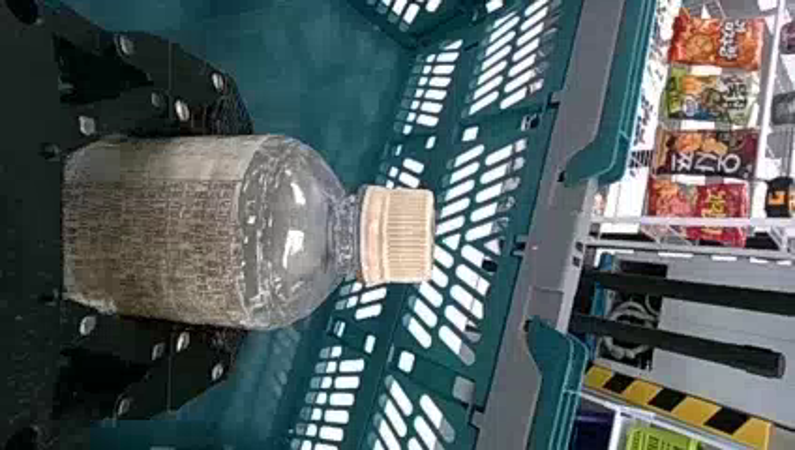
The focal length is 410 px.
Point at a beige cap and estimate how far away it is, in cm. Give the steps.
Location: (398, 235)
Edges: (395, 282), (398, 189)
Size in the image = √((398 - 395)² + (282 - 189)²) = 93 px
True size ≈ 3.3 cm
Depth = focal length · true size / size in the image = 410 · 3.3 / 93 = 14.5 cm
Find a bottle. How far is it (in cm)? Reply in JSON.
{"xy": [291, 235], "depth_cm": 13.4}
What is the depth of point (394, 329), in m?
0.292
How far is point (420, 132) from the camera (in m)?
0.362
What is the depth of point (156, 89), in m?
0.131
